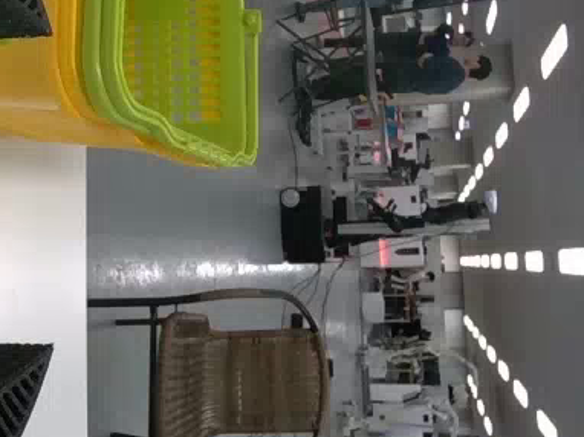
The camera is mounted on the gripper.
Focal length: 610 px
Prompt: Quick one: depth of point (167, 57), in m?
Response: The z-distance from the camera to point (167, 57) is 0.537 m.

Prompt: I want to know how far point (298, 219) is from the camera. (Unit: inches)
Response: The distance between the lens and point (298, 219) is 180.1 in.

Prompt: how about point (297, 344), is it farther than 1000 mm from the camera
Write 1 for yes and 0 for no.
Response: 1

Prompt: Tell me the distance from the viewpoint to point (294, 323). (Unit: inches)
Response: The z-distance from the camera to point (294, 323) is 189.2 in.

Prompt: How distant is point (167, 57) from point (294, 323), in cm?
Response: The distance from point (294, 323) to point (167, 57) is 437.9 cm.

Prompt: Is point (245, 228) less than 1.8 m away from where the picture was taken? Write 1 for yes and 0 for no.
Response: 0

